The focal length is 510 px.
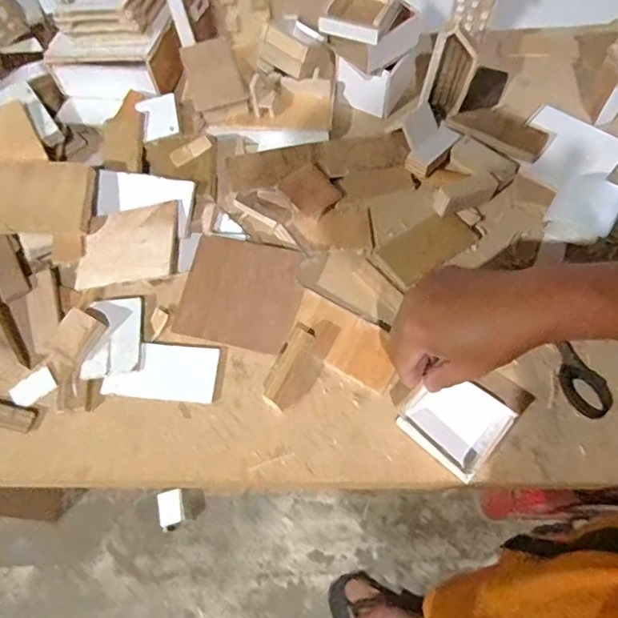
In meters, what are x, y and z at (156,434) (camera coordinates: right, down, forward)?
(-0.133, 0.109, 0.446)

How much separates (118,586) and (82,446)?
883 mm

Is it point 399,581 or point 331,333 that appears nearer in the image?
point 331,333

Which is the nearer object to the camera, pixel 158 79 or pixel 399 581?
pixel 158 79

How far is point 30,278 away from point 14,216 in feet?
0.209

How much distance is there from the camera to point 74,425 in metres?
0.447

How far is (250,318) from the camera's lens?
470mm

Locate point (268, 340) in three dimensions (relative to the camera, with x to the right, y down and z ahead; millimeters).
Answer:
(-37, 29, 465)

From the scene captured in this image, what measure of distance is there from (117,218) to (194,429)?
0.226m

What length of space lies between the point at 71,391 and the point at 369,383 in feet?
0.870

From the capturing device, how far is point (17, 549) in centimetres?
115.1

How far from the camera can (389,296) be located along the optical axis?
0.487 metres

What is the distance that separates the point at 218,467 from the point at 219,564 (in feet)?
2.767

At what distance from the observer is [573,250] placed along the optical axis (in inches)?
19.56

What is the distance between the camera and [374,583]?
43.21 inches

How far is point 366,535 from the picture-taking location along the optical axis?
45.62 inches

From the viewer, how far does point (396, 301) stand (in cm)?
48.5

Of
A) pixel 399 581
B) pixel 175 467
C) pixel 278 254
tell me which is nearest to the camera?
pixel 175 467

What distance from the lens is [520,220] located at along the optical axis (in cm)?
51.3

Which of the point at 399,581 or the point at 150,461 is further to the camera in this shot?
the point at 399,581

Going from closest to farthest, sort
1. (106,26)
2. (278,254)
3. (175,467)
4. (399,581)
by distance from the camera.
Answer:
1. (175,467)
2. (278,254)
3. (106,26)
4. (399,581)

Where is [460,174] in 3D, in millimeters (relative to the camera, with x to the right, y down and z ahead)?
(159, -141, 537)

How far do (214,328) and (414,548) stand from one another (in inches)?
35.76
